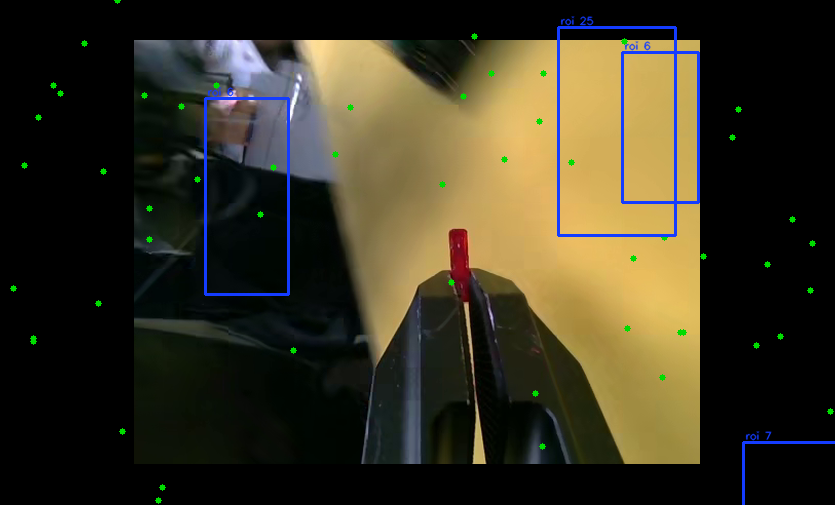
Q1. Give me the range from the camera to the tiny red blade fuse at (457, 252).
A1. Roughly 9.7 cm

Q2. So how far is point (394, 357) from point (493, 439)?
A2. Roughly 2.2 cm

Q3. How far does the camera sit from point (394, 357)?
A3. Roughly 6.7 cm

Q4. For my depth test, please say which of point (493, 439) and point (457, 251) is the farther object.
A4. Point (457, 251)

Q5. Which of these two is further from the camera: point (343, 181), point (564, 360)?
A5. Point (343, 181)

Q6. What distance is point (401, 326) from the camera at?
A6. Roughly 7.3 cm

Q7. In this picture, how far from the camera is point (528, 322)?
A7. Roughly 7.2 cm

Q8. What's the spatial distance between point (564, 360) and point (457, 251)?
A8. Roughly 3.9 cm

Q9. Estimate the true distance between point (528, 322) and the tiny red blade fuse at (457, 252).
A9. Roughly 3.0 cm

